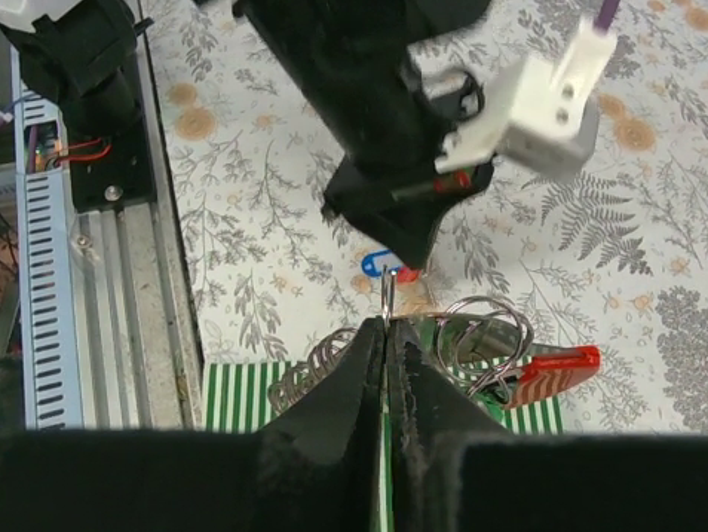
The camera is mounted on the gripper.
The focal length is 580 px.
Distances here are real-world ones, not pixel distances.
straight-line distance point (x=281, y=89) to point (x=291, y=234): 169 millimetres.
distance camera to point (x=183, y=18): 637 millimetres.
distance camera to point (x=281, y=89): 600 millimetres.
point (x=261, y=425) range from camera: 449 millimetres.
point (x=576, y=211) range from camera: 548 millimetres.
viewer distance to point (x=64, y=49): 446 millimetres.
